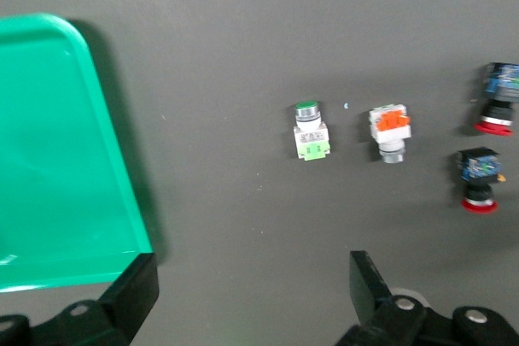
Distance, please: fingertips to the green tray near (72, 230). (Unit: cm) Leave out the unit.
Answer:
38.4
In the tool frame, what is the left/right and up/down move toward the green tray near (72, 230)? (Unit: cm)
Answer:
left by 26.3, down by 7.1
